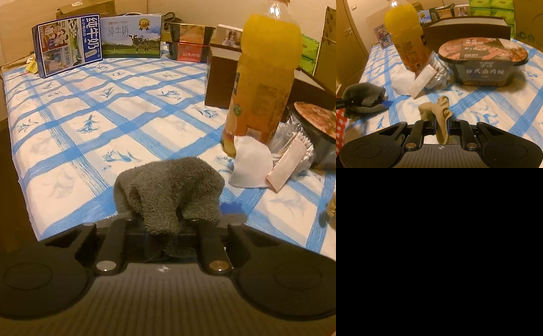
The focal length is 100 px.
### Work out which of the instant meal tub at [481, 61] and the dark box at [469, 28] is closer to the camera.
The instant meal tub

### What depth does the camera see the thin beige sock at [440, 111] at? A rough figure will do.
5 inches

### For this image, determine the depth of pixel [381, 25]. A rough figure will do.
27 inches

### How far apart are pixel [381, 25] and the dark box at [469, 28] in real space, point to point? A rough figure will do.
31 inches

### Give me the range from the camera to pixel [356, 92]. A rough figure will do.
8 inches

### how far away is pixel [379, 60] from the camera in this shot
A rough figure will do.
23 inches

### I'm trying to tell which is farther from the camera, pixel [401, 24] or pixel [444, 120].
Pixel [401, 24]

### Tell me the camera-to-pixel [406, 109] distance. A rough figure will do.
9 inches

